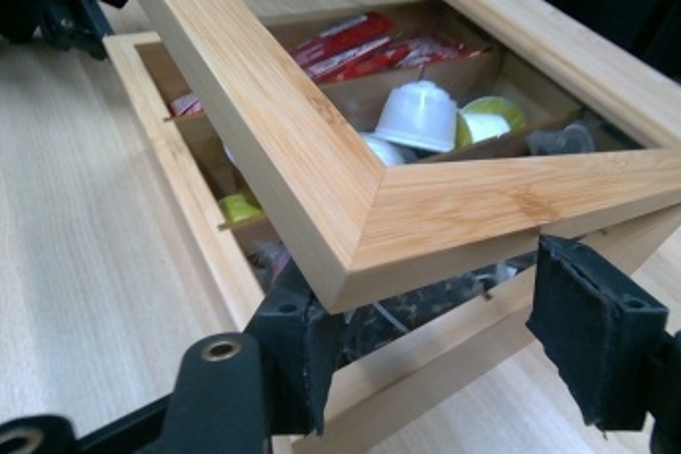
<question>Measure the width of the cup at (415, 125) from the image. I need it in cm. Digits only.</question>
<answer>3.9</answer>
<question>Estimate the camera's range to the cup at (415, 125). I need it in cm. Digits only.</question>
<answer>22.6</answer>
